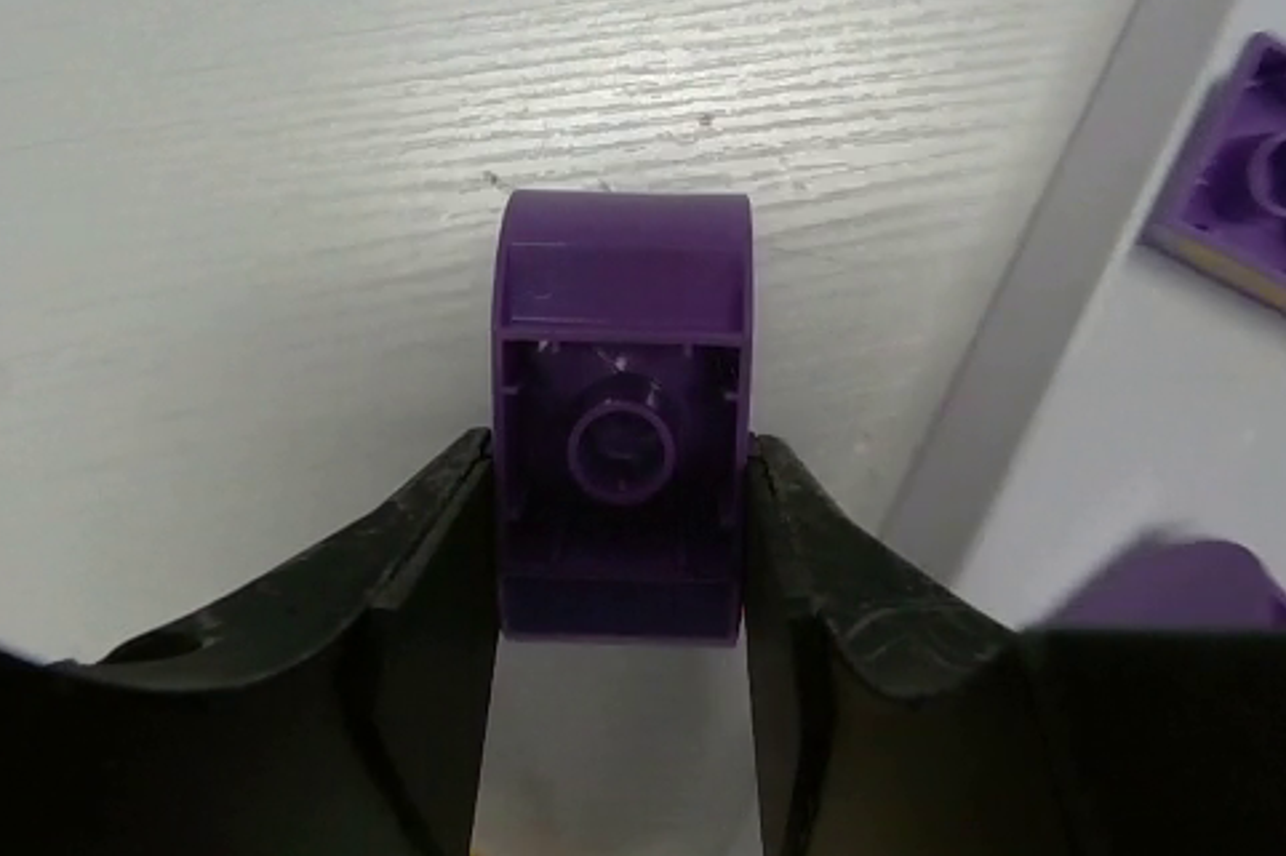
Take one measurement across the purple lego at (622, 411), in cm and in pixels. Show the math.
True span ≈ 5.9 cm
Endpoints: (622, 196), (622, 638)
Span in the image = 638 − 196 = 442 px
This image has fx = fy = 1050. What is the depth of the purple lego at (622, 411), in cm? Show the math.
Distance = focal length × true span / span in the image = 1050 × 5.9 / 442 = 14.0 cm
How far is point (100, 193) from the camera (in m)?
0.176
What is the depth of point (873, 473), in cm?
18.5
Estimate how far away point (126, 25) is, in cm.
17.3
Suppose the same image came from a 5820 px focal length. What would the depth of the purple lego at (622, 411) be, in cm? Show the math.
Distance = focal length × true span / span in the image = 5820 × 5.9 / 442 = 77.7 cm
